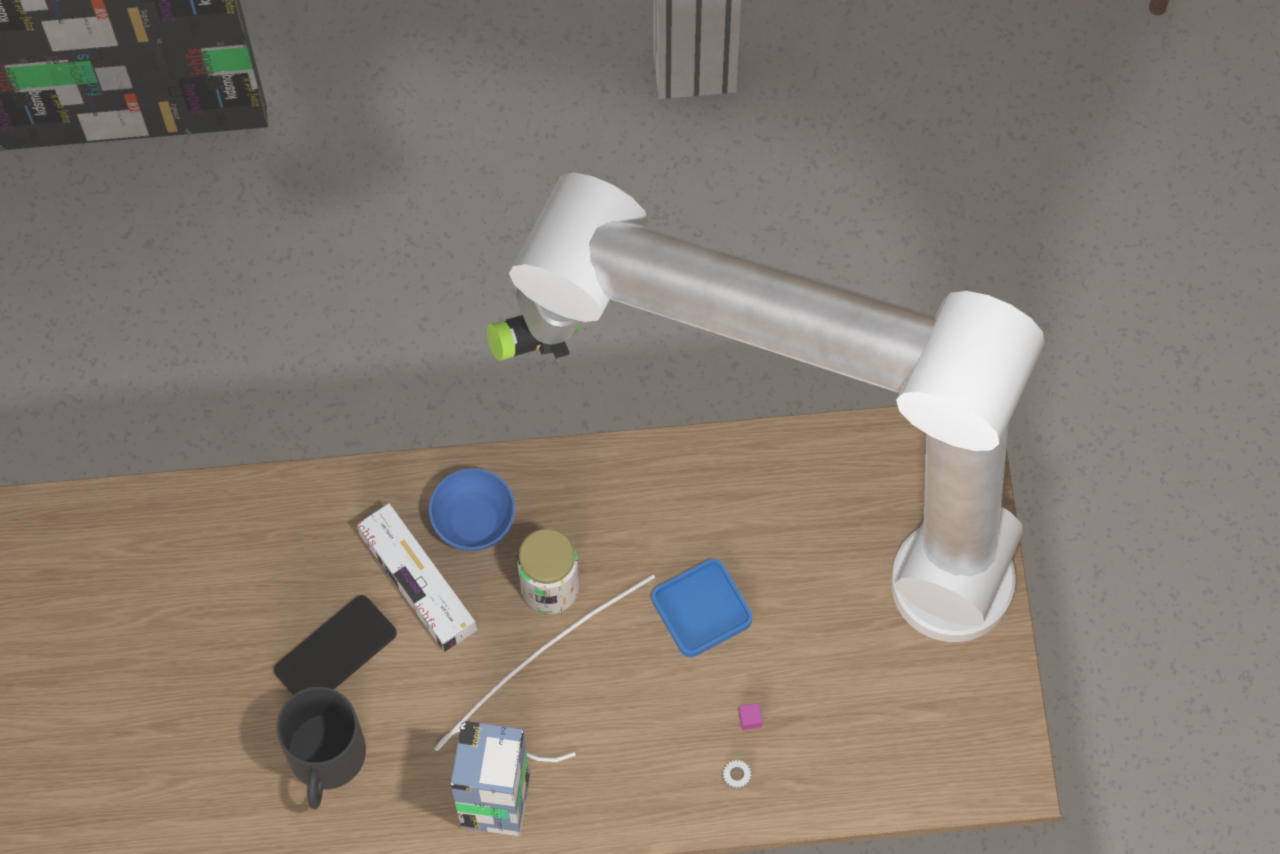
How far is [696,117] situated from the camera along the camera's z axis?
481.2cm

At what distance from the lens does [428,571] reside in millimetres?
3544

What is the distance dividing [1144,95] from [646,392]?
0.943m

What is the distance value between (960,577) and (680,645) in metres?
0.346

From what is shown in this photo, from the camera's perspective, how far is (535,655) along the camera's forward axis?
11.617 ft

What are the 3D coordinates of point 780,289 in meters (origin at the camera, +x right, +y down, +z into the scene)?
(0.143, -0.140, 3.078)

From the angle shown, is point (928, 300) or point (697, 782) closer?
point (697, 782)

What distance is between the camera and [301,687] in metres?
3.524

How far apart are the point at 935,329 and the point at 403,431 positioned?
5.761ft

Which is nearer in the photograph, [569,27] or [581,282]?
[581,282]

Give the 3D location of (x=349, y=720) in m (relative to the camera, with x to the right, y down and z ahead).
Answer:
(-0.337, 0.340, 3.507)

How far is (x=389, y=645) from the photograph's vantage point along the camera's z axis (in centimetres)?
355.1

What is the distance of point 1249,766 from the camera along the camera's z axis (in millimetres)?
4420

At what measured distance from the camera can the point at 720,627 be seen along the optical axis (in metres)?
3.554

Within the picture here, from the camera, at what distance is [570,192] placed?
321.4 centimetres

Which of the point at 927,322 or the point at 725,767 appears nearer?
the point at 927,322

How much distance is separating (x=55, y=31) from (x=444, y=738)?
4.874ft
